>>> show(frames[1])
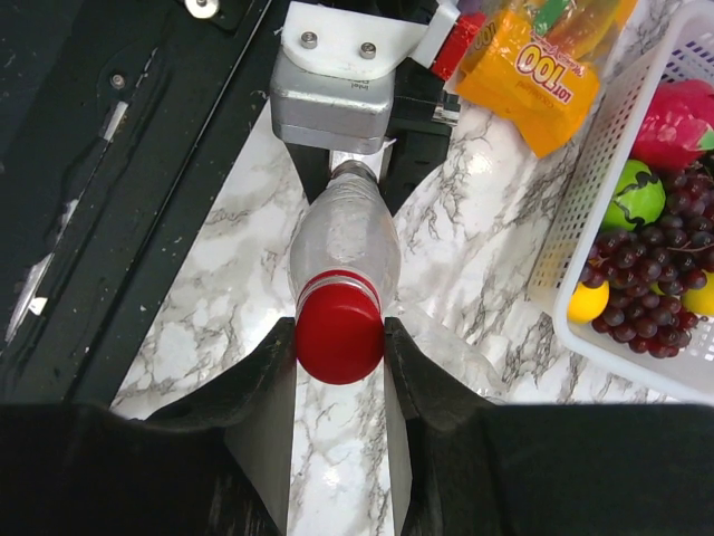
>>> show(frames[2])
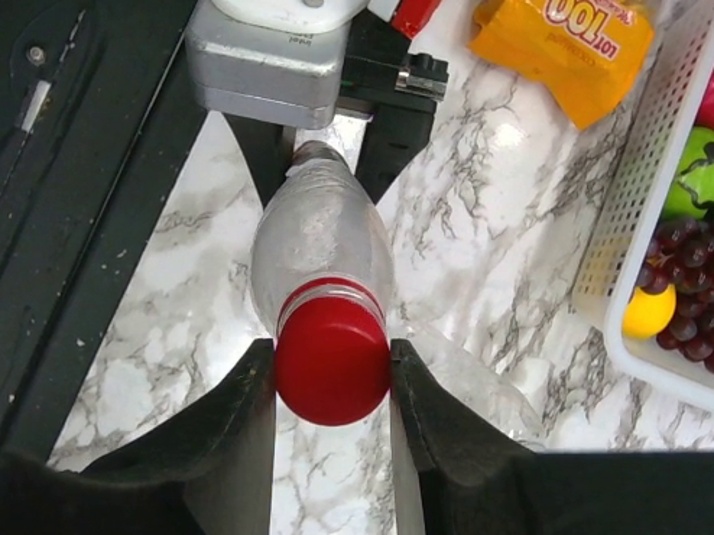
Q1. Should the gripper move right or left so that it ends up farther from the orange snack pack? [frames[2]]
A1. left

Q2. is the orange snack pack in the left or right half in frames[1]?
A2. right

